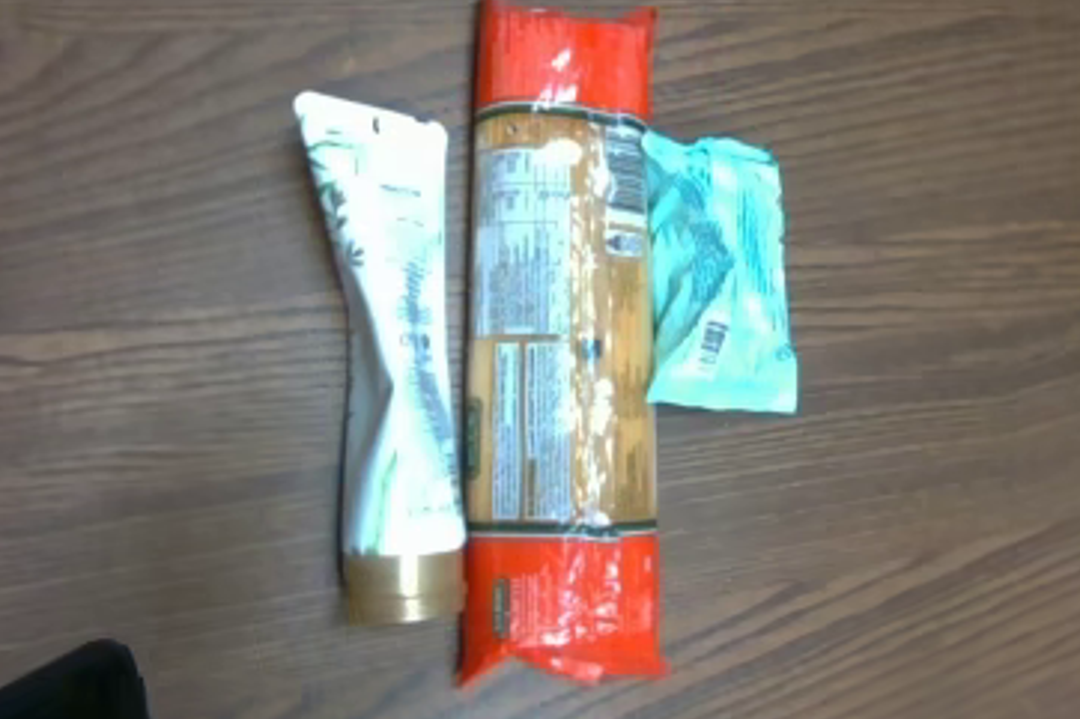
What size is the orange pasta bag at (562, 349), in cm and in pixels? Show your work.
Physical span ≈ 28.4 cm
Edges: (562, 16), (562, 672)
Span in the image = 672 - 16 = 656 px
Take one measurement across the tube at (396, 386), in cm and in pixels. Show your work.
Physical span ≈ 20.9 cm
Edges: (369, 108), (420, 618)
Span in the image = √((420 - 369)² + (618 - 108)²) = 513 px
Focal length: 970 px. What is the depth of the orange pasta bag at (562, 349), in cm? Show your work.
Depth = focal length × physical span / span in the image = 970 × 28.4 / 656 = 42.0 cm
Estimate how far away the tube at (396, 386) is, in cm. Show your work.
Depth = focal length × physical span / span in the image = 970 × 20.9 / 513 = 39.5 cm
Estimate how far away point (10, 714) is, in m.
0.077
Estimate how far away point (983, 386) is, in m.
0.513
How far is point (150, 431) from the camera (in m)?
0.393
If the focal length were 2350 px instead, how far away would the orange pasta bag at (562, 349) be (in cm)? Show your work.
Depth = focal length × physical span / span in the image = 2350 × 28.4 / 656 = 101.7 cm
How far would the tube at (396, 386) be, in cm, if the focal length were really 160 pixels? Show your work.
Depth = focal length × physical span / span in the image = 160 × 20.9 / 513 = 6.5 cm
